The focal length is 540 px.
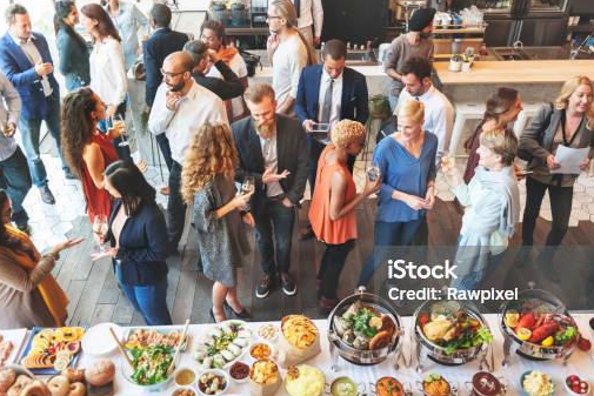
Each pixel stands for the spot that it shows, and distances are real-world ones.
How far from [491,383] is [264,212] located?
1.88 m

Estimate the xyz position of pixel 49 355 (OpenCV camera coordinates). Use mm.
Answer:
(-1156, 738, 2556)

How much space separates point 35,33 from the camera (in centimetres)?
469

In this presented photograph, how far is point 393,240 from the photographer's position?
3.64m

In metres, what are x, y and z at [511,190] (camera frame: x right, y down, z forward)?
(1.19, -0.04, 2.97)

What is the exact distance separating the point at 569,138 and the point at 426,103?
98cm

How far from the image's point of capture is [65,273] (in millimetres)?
4181

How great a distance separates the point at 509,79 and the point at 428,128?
1909 mm

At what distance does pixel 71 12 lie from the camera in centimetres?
468

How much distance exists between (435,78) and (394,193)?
221cm

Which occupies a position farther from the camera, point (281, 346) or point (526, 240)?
point (526, 240)

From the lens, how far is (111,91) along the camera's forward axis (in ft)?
14.7

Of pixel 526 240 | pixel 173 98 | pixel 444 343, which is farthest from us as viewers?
pixel 526 240

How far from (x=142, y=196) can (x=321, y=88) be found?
1.74m

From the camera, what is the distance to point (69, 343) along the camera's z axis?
260 centimetres

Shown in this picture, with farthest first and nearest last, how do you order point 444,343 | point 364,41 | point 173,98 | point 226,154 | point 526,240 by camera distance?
point 364,41
point 526,240
point 173,98
point 226,154
point 444,343

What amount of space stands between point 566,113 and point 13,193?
4.17 meters

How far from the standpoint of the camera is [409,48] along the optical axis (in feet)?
15.3

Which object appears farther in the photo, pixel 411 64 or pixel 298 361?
pixel 411 64

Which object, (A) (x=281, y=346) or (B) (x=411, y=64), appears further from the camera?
(B) (x=411, y=64)

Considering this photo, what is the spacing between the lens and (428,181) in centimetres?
342

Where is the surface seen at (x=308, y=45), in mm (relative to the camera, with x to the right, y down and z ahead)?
(96, -1237, 4374)

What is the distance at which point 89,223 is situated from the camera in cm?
471
